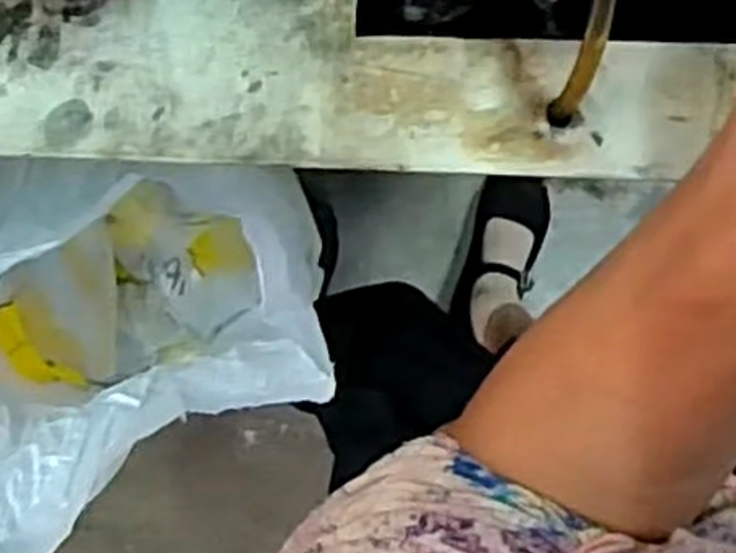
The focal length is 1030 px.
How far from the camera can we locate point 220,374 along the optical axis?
65.1cm

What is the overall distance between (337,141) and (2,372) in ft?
2.29

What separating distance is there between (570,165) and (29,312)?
72.3 centimetres

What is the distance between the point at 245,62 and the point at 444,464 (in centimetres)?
17.3

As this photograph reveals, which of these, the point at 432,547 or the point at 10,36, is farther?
the point at 10,36

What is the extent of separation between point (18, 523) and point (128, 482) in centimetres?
78.0

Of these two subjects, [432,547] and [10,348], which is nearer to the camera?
[432,547]

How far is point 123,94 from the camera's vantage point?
15.78 inches

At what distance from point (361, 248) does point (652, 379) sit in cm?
106.2

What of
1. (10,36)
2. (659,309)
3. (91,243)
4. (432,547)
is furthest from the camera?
(91,243)

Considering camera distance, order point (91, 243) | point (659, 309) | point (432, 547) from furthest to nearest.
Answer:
point (91, 243) → point (432, 547) → point (659, 309)

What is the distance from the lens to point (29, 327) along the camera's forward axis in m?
1.01

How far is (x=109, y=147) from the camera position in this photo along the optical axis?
1.324ft

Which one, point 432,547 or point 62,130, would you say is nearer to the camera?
point 432,547

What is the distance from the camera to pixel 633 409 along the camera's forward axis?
0.30m

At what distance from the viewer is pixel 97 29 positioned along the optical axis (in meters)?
0.40

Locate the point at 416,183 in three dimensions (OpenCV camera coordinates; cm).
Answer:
(6.1, -12.1, 133.4)

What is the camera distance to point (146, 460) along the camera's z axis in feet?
4.58

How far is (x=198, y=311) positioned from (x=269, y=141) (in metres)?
0.66

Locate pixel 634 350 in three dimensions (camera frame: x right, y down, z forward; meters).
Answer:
(0.072, 0.020, 0.290)

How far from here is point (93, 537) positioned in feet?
4.79

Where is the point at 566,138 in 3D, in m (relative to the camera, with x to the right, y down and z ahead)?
(0.078, -0.055, 0.413)

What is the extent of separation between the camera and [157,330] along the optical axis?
1101mm
